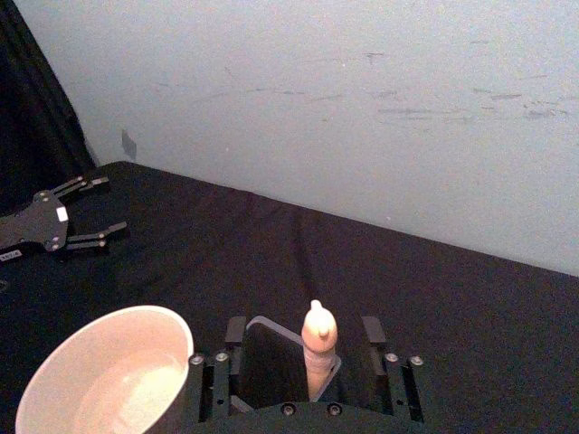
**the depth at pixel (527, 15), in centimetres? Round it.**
Around 28 cm.

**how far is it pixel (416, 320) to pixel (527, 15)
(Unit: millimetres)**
Around 279 mm.

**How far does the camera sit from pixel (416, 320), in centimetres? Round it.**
Around 35 cm.

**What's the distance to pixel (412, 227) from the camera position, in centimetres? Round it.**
Around 46 cm.

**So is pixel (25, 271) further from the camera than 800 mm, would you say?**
Nope.

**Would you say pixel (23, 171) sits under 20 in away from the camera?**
Nope.

